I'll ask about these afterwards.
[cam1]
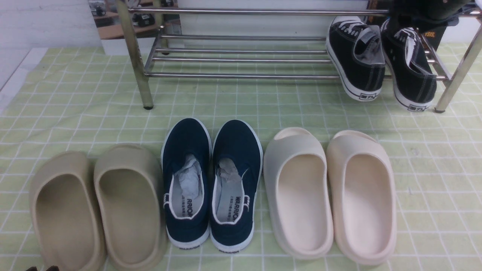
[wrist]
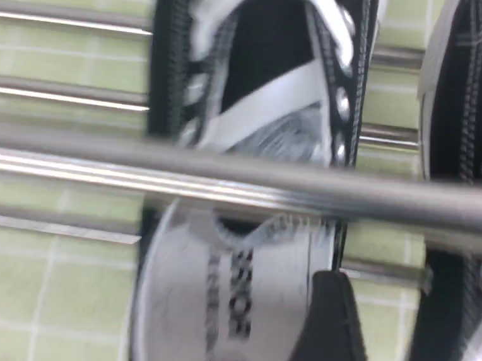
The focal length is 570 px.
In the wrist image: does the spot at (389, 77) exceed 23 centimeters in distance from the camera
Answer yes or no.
yes
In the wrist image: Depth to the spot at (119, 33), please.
34.8 centimeters
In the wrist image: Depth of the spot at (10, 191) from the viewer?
33.5 centimeters
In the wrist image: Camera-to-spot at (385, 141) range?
31.7 centimeters
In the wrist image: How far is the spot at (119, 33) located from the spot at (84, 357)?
18.8 centimeters
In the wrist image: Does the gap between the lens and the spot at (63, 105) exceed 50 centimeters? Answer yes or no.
no
